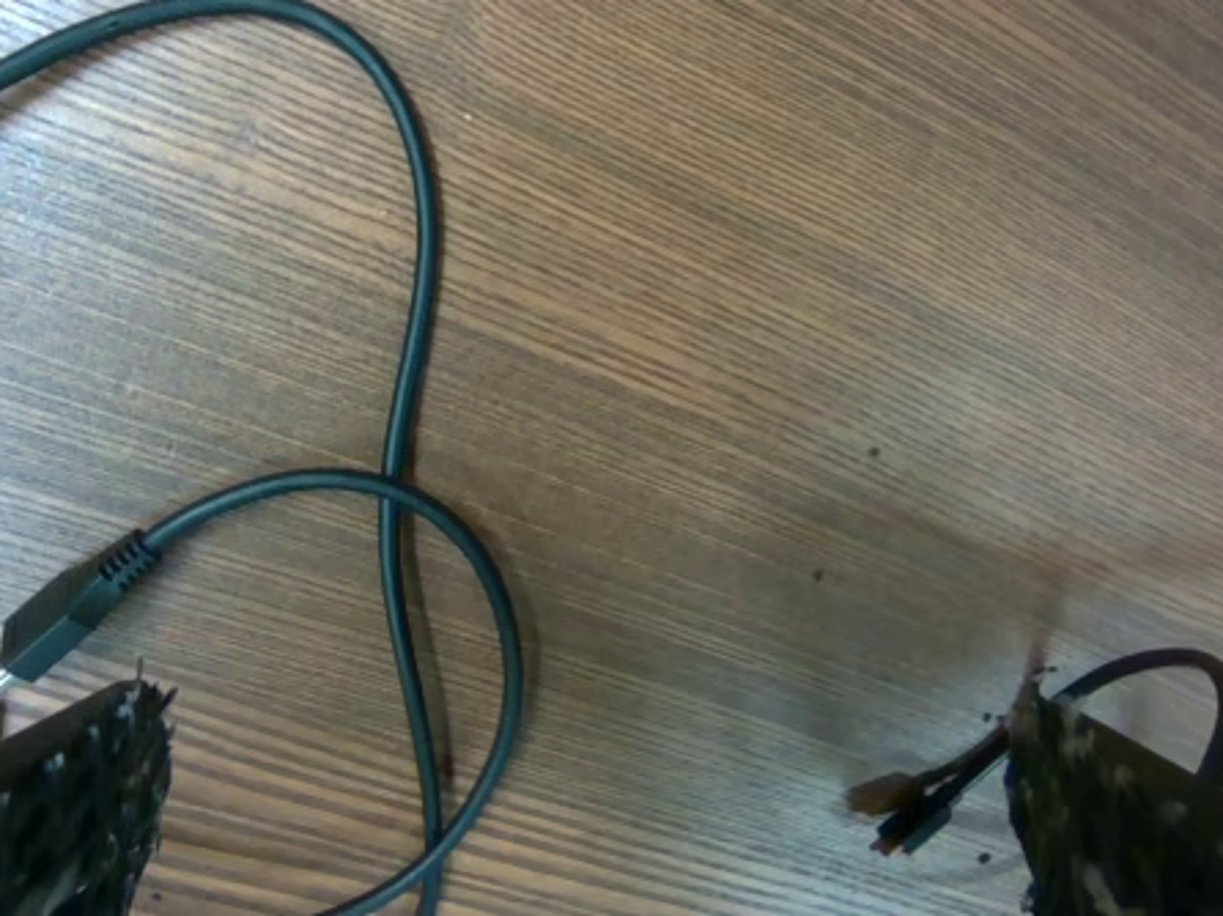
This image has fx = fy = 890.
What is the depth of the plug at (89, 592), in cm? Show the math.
Actual span ≈ 4.3 cm
Edge pixels: (1, 665), (145, 546)
Span in the image = √((145 - 1)² + (665 - 546)²) = 187 px
Distance from the camera = focal length · actual span / span in the image = 890 · 4.3 / 187 = 20.5 cm
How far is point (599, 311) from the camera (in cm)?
24.7
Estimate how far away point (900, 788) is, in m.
0.297
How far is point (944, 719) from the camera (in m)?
0.295
